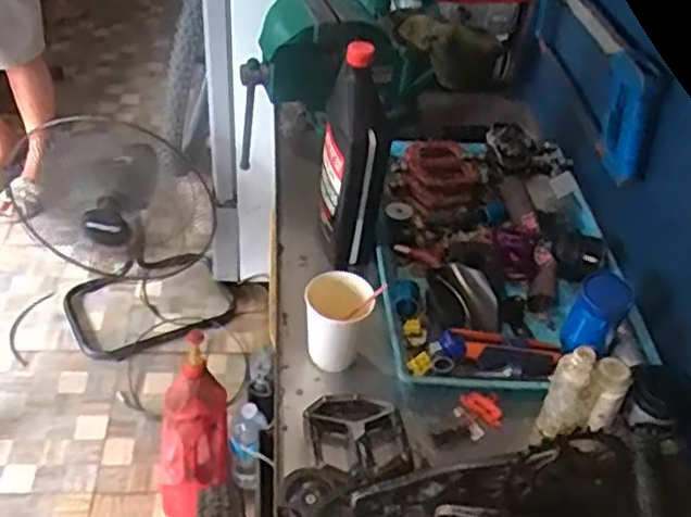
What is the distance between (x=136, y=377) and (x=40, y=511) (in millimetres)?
403

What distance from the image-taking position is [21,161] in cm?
224.9

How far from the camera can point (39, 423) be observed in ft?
5.865

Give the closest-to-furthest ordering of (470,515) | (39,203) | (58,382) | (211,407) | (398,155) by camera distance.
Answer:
(470,515), (398,155), (211,407), (58,382), (39,203)

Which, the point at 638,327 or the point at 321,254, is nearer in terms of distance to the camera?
the point at 638,327

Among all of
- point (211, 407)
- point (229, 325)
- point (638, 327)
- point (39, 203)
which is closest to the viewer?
point (638, 327)

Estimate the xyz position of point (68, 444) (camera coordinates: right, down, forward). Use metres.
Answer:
(-0.667, 0.449, 1.779)

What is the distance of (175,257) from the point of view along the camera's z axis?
85.10 inches

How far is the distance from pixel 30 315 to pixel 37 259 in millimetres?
249

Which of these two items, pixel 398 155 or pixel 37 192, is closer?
pixel 398 155

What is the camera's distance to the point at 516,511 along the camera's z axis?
661mm

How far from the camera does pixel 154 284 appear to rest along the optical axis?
2147mm

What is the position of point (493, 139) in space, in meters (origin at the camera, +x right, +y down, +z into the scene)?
(0.208, -0.167, 1.035)

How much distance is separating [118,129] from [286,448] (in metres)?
1.573

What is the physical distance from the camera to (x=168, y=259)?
7.060 ft

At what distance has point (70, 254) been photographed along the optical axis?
2263 mm

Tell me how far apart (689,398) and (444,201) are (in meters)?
0.408

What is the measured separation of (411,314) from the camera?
2.814 feet

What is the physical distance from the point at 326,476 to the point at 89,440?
1.281 m

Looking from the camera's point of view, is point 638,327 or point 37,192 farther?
point 37,192

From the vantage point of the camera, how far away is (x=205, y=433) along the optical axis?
1496 millimetres

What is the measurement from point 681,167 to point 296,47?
0.547 meters

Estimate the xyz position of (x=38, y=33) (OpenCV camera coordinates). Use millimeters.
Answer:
(-864, -635, 2077)
